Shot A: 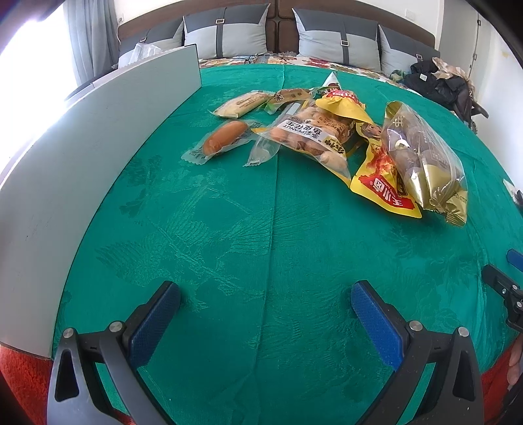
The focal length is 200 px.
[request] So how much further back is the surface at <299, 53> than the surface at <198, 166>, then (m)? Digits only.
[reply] 0.710
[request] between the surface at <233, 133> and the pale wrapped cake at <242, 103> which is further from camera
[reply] pale wrapped cake at <242, 103>
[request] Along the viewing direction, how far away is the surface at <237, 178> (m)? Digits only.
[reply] 0.158
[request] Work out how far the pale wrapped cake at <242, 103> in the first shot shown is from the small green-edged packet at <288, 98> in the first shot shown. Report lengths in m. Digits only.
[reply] 0.058
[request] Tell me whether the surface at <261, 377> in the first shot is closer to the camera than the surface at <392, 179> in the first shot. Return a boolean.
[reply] True
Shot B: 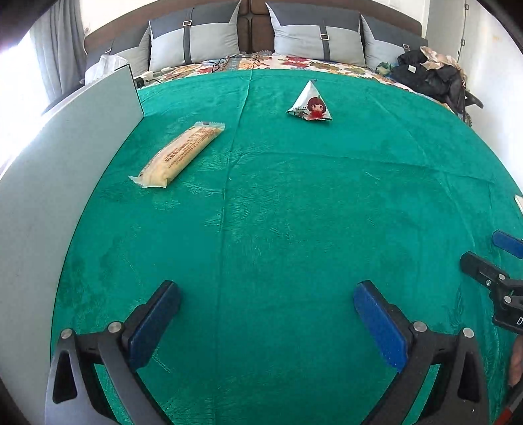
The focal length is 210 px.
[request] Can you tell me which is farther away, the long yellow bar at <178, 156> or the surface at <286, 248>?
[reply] long yellow bar at <178, 156>
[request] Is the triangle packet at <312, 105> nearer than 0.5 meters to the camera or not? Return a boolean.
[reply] True
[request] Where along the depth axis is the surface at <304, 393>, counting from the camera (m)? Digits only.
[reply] 0.070
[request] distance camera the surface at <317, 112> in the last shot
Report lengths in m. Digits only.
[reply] 0.213
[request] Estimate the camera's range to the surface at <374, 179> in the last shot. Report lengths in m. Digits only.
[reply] 0.160
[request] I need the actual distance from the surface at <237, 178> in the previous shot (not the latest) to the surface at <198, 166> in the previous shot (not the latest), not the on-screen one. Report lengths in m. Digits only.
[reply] 0.042
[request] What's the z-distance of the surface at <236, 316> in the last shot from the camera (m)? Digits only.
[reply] 0.098
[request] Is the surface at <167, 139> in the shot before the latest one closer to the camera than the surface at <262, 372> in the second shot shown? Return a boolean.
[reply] False
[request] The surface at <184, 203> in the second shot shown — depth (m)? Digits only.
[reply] 0.148
